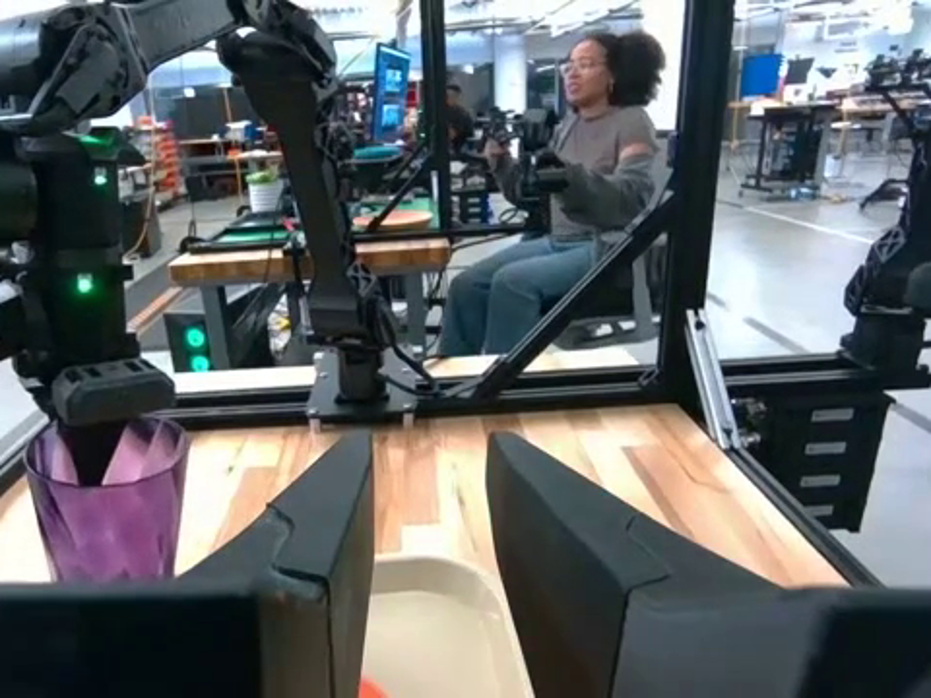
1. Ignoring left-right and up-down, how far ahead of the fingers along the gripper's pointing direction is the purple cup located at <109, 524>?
7.9 inches
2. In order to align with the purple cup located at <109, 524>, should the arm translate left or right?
Left
